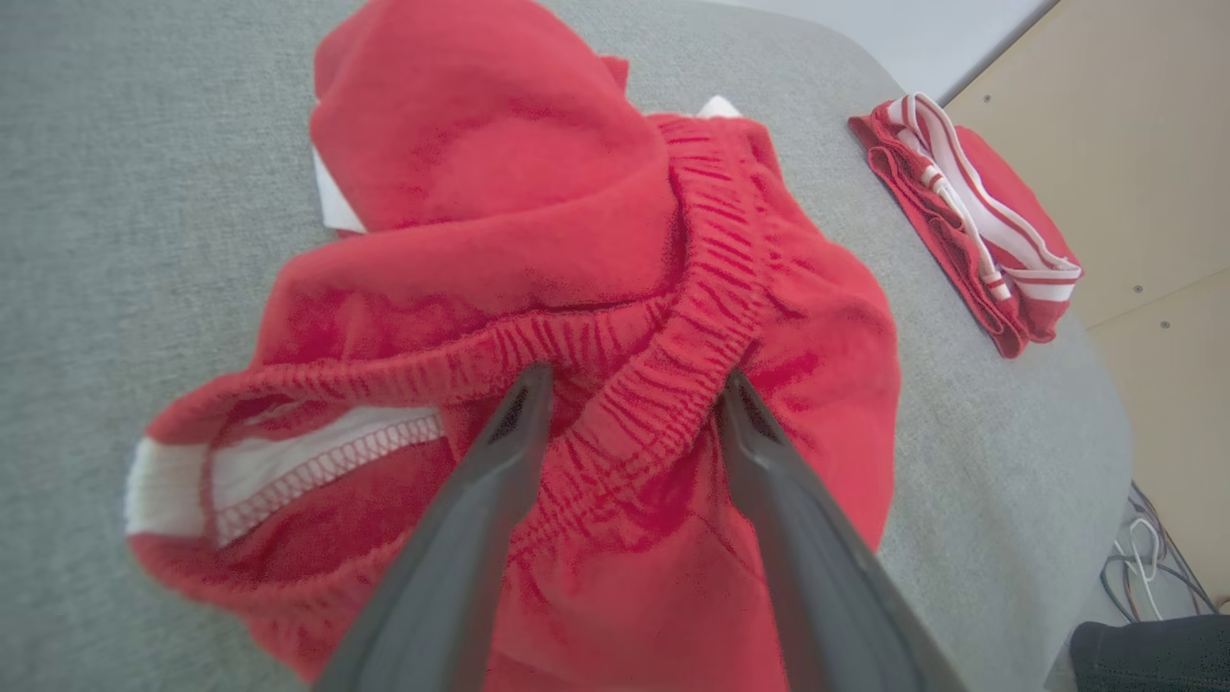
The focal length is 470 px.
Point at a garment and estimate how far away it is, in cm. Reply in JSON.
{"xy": [980, 219], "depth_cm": 28.0}
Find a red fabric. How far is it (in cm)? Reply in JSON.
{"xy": [1019, 320], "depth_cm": 26.9}
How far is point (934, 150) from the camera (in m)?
0.286
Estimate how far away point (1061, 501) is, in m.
0.255
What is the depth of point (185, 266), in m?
0.111
